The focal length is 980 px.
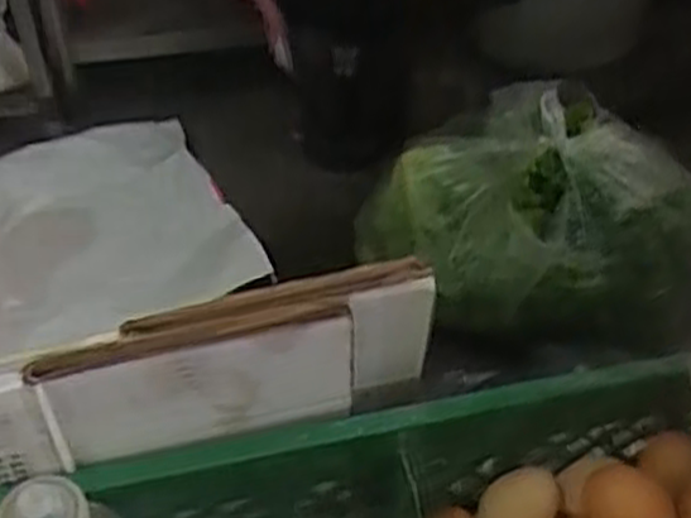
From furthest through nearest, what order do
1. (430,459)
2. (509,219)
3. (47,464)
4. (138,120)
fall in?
(138,120)
(509,219)
(430,459)
(47,464)

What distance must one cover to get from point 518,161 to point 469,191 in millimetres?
83

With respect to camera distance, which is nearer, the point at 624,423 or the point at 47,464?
the point at 47,464

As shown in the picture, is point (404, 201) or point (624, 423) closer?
point (624, 423)

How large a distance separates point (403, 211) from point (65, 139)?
73.7 cm

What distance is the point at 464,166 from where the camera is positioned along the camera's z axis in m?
1.399

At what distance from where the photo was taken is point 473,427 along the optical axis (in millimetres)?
564

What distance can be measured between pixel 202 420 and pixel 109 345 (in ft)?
0.260

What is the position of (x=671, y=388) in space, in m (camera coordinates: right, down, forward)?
(0.196, 0.078, 0.590)

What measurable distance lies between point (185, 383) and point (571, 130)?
3.307ft

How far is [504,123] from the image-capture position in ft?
4.748

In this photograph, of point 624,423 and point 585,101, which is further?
point 585,101

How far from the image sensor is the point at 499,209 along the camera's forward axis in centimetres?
137.7

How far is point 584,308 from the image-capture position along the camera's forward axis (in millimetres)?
1445

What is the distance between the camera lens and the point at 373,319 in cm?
53.0

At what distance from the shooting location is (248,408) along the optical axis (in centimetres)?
53.6

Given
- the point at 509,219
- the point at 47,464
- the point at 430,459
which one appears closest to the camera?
the point at 47,464

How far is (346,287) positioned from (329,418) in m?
0.094

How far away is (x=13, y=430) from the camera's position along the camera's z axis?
48.1 cm

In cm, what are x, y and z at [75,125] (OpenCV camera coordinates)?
(-48.7, -24.0, 175.9)

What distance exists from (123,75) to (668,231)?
0.964 m

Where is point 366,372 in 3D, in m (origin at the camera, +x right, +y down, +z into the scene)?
(0.013, 0.066, 0.575)

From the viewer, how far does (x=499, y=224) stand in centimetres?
136.6
